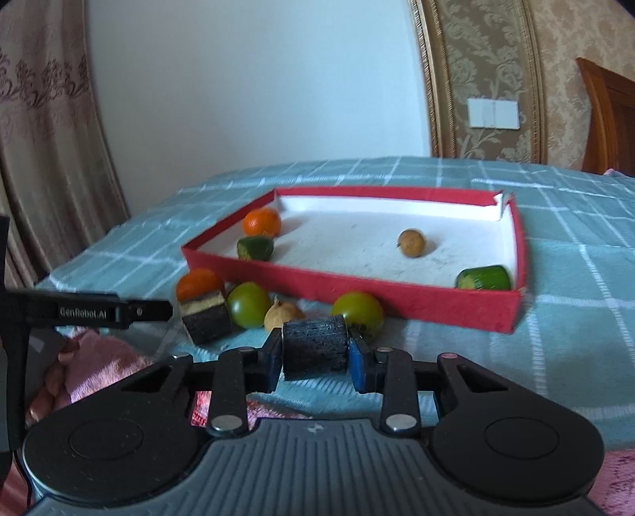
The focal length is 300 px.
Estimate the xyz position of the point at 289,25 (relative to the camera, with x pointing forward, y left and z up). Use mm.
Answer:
(708, 79, 749)

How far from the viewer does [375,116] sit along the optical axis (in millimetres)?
830

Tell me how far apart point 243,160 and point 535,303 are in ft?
3.192

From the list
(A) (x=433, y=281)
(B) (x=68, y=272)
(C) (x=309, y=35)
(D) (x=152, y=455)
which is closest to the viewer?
(D) (x=152, y=455)

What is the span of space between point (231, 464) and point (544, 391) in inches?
6.68

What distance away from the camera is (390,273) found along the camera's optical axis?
249mm

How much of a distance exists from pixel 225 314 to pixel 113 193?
1197 millimetres

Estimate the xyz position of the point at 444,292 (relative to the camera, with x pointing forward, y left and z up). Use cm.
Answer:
(16.8, -7.9, -1.7)

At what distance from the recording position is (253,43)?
0.749 meters

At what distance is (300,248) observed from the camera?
31.4 centimetres

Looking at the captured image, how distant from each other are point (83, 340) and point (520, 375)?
337 millimetres

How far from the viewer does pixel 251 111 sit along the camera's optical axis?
0.874 metres

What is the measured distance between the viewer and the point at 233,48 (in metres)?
0.764

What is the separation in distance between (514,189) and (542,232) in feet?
0.502

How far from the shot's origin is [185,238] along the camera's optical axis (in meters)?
0.414

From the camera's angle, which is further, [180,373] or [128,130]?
[128,130]

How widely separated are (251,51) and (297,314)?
3.095ft

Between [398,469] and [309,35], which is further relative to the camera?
[309,35]

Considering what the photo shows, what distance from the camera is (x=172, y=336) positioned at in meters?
0.219

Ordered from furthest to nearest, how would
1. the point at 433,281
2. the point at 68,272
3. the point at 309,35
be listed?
the point at 309,35 → the point at 68,272 → the point at 433,281

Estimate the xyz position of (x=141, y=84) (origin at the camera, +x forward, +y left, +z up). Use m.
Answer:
(0.845, 0.670, 0.695)

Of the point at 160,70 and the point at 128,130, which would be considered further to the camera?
the point at 128,130

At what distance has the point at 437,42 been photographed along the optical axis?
1.964ft
